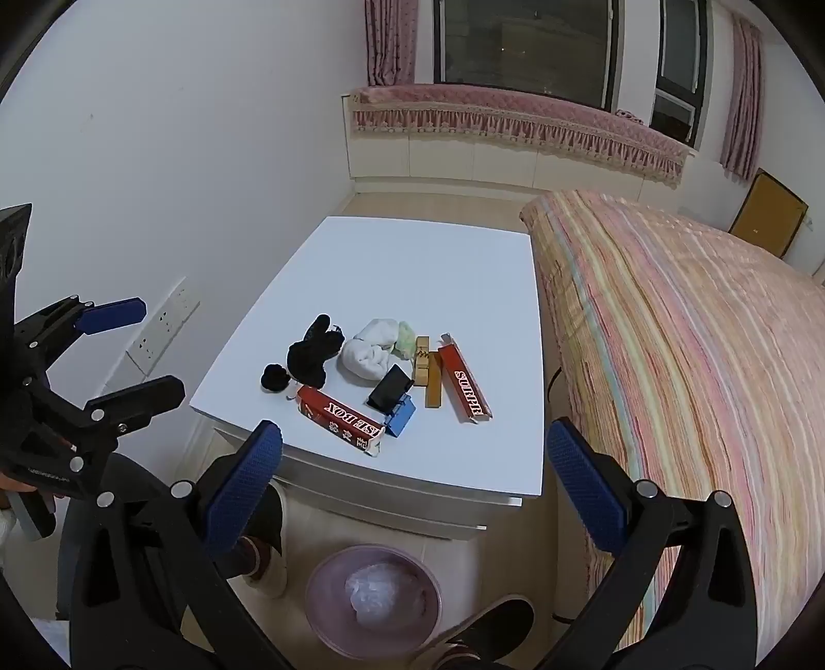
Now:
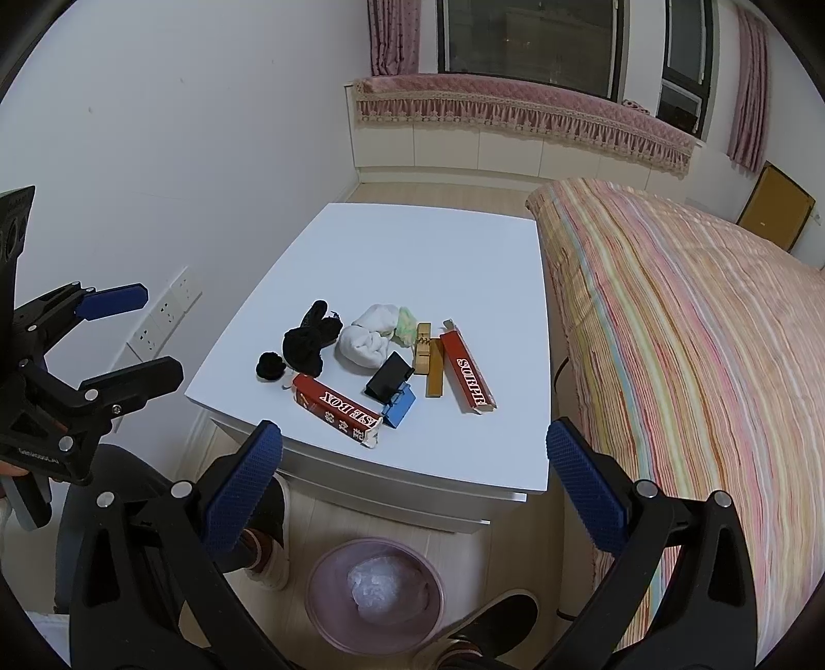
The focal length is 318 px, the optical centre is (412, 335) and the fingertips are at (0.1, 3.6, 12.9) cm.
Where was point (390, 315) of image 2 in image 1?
[390, 329]
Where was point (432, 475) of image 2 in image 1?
[431, 482]
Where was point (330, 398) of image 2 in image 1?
[334, 409]
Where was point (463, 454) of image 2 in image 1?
[461, 459]
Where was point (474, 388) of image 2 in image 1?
[471, 399]
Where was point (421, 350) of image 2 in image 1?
[419, 362]
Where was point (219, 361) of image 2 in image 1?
[223, 371]
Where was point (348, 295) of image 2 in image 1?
[348, 310]
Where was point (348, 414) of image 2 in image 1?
[352, 424]
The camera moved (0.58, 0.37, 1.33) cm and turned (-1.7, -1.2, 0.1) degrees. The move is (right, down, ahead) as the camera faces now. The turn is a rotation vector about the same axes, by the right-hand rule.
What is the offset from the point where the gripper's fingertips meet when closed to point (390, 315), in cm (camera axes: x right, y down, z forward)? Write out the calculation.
In image 1: (390, 329)
Lens distortion: small
Without the rotation = (390, 329) rotated by (1.7, 1.2, -0.1) degrees = (397, 320)
Shift in x = 397 − 390 = 7 px, too small to triangulate
Depth ≈ 27.4 cm
Right of the camera = (x − centre x) × depth ÷ focal length = (390 − 412) × 27.4 ÷ 318 = -1.9 cm
Down from the camera = (y − centre y) × depth ÷ focal length = (315 − 335) × 27.4 ÷ 318 = -1.7 cm
From the fingertips = (right, down, depth) − fingertips = (-1.9, -1.7, 27.4) − (0.1, 3.6, 12.9) = (-2.0, -5.3, 14.5) cm
Between the fingers? no
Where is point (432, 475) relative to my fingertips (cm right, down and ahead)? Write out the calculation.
In image 1: (431, 482)
Lens distortion: small
Without the rotation = (431, 482) rotated by (1.7, 1.2, -0.1) degrees = (438, 471)
Shift in x = 438 − 432 = 6 px, too small to triangulate
Depth ≈ 21.7 cm
Right of the camera ≈ 1.5 cm
Down from the camera ≈ 10.3 cm
From the fingertips = (right, down, depth) − fingertips = (1.5, 10.3, 21.7) − (0.1, 3.6, 12.9) = (1.4, 6.7, 8.8) cm
Between the fingers? no
